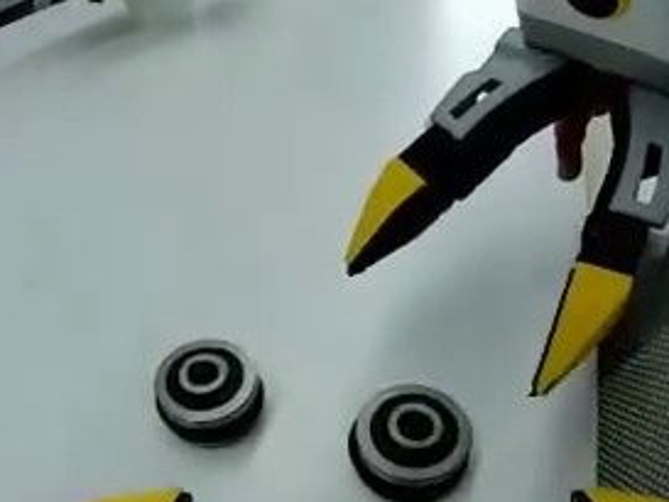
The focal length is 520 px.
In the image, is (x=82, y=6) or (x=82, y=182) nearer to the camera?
(x=82, y=182)

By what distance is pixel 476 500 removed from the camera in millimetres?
166

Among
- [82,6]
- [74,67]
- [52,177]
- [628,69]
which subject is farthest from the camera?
[82,6]

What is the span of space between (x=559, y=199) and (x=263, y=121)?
0.242 meters

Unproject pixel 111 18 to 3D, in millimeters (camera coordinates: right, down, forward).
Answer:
(-428, -429, 840)

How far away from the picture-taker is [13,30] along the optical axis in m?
0.914

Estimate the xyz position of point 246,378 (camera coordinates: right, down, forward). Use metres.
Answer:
(-0.034, 0.048, 0.193)

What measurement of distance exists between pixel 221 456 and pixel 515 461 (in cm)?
11.2

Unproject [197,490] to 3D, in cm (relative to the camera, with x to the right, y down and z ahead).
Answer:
(-5.3, 8.7, 17.3)

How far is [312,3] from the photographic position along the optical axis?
0.808 m

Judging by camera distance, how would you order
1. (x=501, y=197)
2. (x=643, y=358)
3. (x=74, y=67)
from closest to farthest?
(x=643, y=358) < (x=501, y=197) < (x=74, y=67)

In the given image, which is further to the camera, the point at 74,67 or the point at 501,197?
the point at 74,67

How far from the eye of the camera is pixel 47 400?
20.3 cm

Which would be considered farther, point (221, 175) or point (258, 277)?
point (221, 175)

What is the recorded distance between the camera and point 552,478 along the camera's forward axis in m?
0.170

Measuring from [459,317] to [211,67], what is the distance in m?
0.430

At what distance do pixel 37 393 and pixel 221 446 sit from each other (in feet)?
0.316

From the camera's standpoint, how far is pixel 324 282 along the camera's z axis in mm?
261

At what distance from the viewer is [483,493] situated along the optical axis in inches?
6.63

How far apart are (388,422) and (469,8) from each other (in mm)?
814

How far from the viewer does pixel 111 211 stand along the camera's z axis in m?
0.319

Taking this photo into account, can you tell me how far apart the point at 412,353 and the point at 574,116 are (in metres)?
0.133

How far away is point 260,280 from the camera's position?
264 mm
